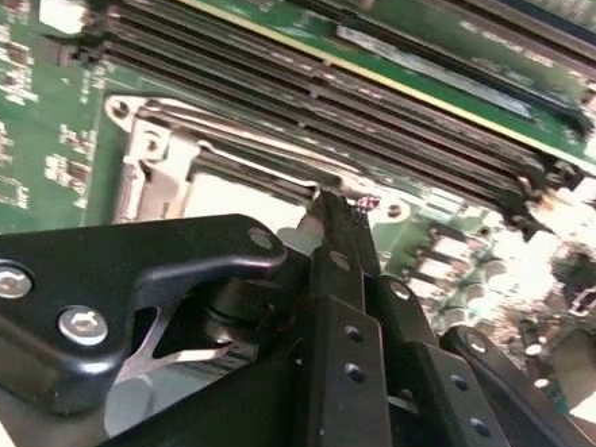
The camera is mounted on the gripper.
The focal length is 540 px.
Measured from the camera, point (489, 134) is 6.2 inches away.
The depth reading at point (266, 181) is 6.9 inches.
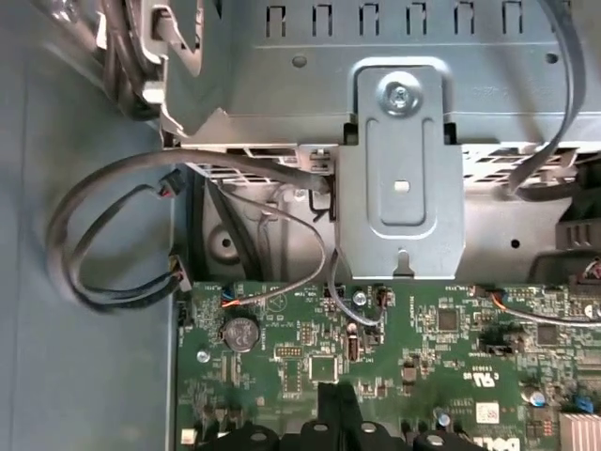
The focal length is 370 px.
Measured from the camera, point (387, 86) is 5.8 inches away.
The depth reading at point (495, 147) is 5.9 inches.
